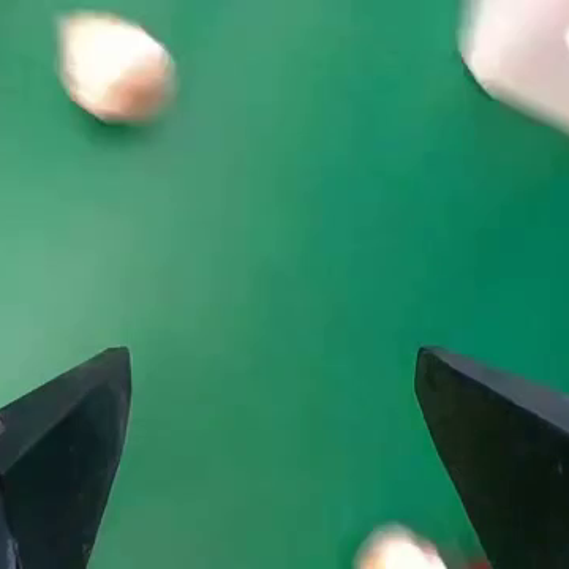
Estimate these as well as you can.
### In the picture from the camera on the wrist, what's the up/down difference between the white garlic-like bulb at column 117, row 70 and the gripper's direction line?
up: 0.07 m

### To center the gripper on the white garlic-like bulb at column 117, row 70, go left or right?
left

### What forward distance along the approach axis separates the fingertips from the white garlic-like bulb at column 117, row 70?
about 0.16 m

